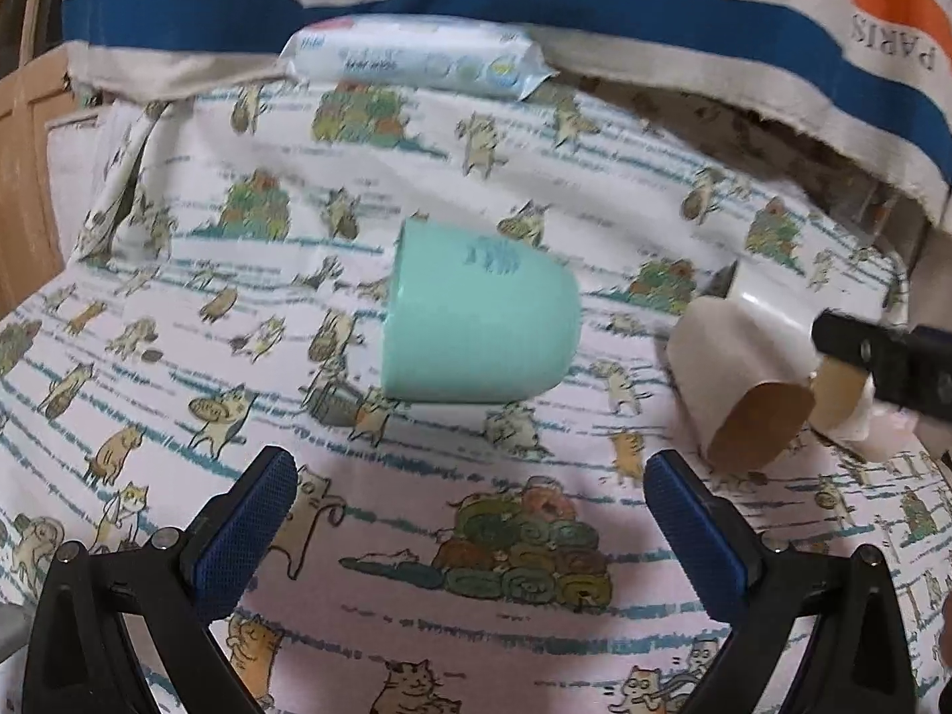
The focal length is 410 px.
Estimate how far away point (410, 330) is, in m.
0.168
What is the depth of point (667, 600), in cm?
13.7
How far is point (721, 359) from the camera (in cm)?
20.9
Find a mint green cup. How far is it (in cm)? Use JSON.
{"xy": [482, 323], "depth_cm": 17.6}
